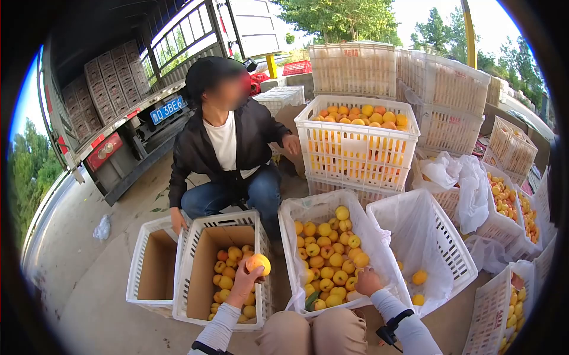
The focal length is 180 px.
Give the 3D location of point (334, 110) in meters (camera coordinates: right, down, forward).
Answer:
(0.251, -0.371, 0.861)

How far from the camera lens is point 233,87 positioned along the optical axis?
0.571 meters

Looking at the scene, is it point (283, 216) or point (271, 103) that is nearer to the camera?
point (283, 216)

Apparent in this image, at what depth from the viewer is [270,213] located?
73.8 centimetres

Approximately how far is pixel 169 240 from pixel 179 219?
28.0 cm

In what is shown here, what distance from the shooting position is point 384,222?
2.399 ft

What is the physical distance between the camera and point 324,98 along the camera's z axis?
0.885m

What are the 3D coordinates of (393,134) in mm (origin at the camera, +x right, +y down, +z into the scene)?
(381, -169, 544)

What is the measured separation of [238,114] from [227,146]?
0.485ft

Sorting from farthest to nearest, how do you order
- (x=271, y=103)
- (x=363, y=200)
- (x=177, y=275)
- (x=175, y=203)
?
1. (x=271, y=103)
2. (x=363, y=200)
3. (x=175, y=203)
4. (x=177, y=275)

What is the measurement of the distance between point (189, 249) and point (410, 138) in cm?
97.4

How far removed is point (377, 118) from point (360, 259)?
622 mm

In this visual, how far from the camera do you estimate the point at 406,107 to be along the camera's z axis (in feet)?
2.222

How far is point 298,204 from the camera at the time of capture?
2.565 feet

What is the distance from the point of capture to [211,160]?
0.760m

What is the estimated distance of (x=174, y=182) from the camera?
2.506ft

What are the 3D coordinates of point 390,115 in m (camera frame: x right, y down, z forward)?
(0.477, -0.306, 0.685)

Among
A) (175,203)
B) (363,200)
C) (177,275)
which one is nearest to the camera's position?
(177,275)

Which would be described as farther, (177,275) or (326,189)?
(326,189)

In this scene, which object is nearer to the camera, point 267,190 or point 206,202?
point 267,190

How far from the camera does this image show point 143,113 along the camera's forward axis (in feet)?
3.791

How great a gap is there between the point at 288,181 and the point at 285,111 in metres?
0.504

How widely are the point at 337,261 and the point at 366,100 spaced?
2.558 feet
